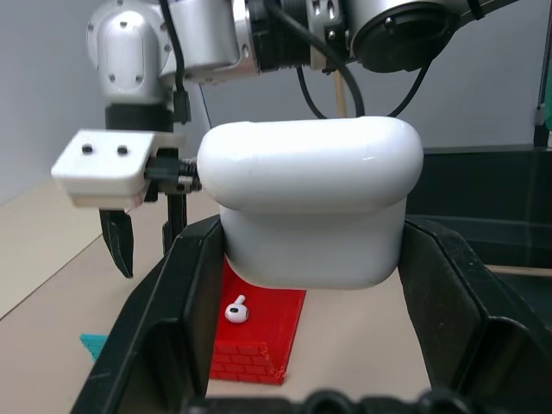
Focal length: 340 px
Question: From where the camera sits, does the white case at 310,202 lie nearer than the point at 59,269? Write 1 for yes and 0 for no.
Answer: 1

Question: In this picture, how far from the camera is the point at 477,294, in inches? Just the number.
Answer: 2.4

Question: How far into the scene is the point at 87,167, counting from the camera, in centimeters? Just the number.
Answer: 18.9

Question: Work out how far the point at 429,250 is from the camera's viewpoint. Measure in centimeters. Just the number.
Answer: 7.8

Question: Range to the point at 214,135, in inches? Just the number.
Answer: 3.0

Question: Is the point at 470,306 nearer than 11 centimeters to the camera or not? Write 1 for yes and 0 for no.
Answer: 1

